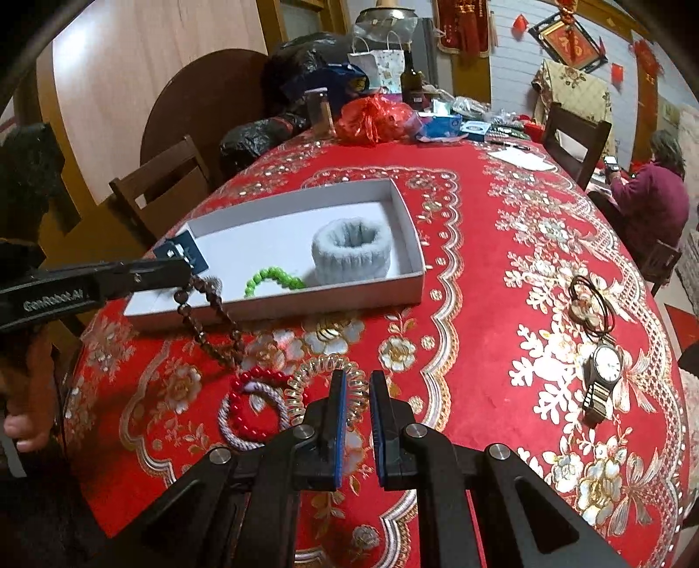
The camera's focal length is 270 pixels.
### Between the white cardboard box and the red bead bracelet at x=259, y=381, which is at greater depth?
the white cardboard box

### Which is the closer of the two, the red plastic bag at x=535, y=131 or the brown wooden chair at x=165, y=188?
the brown wooden chair

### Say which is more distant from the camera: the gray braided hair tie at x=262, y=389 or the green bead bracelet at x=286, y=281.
the green bead bracelet

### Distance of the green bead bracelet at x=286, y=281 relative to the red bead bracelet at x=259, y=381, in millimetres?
roughly 108 millimeters

